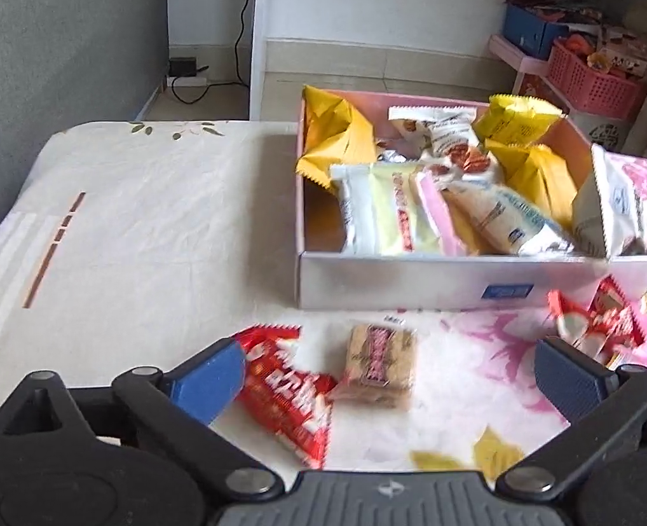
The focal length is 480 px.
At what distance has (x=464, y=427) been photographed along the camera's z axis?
227 millimetres

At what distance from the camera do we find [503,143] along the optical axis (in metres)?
0.363

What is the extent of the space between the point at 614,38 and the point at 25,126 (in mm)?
1086

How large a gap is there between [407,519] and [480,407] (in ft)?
0.654

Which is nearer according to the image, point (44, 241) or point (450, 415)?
point (450, 415)

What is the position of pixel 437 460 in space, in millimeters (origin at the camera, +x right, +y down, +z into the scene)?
(53, 98, 214)

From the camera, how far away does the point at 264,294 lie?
279 mm

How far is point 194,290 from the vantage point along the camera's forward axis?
276mm

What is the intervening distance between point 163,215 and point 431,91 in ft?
3.483

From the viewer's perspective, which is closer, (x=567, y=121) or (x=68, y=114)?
(x=567, y=121)

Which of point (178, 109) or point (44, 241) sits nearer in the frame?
point (44, 241)

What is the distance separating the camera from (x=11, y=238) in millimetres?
286

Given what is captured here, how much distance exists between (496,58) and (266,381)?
1.274 metres

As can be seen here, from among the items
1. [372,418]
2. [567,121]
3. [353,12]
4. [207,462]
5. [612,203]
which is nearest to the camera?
[207,462]

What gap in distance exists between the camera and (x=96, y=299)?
26.3cm

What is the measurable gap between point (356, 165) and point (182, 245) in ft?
0.410

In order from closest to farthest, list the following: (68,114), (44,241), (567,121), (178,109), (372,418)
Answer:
1. (372,418)
2. (44,241)
3. (567,121)
4. (68,114)
5. (178,109)

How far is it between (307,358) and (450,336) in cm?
8.4

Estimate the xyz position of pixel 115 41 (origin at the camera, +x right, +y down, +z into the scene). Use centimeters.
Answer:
(-36.4, -36.1, 68.1)

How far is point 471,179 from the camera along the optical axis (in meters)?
0.347

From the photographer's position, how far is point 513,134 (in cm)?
35.1

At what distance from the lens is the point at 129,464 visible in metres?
0.064

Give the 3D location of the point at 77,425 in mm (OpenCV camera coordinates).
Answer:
(-45, 29, 74)
